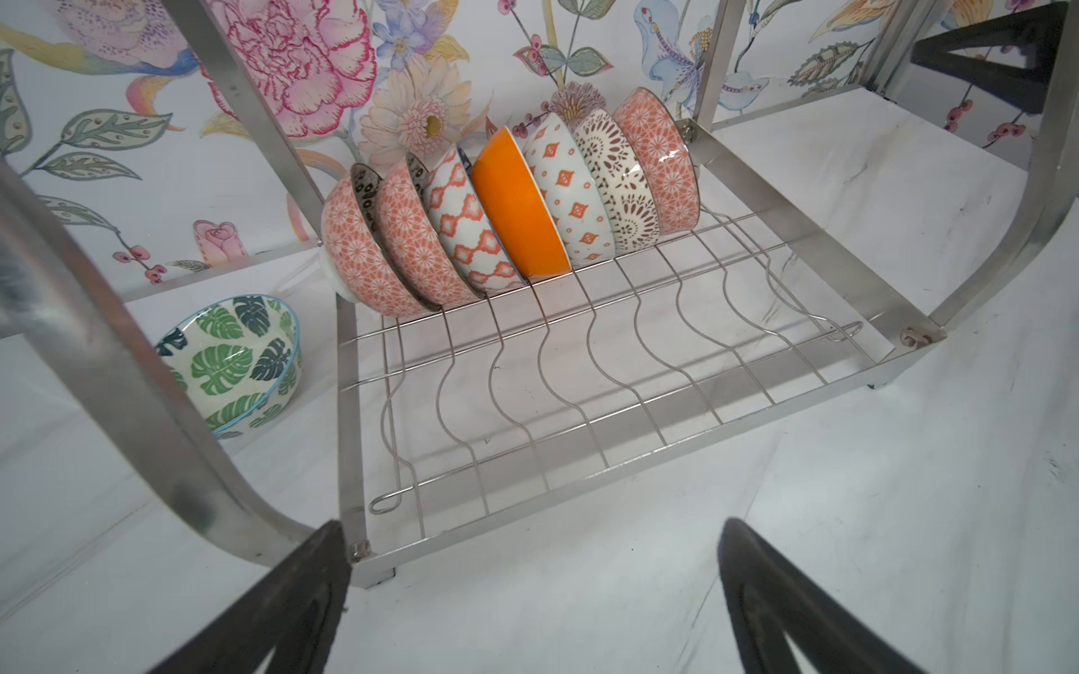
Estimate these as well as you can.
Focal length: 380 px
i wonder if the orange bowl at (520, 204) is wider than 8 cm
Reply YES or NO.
NO.
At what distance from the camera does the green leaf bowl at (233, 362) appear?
Roughly 33.2 cm.
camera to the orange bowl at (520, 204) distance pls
Roughly 25.3 cm.
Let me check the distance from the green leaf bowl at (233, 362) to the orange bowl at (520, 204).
Roughly 28.7 cm.
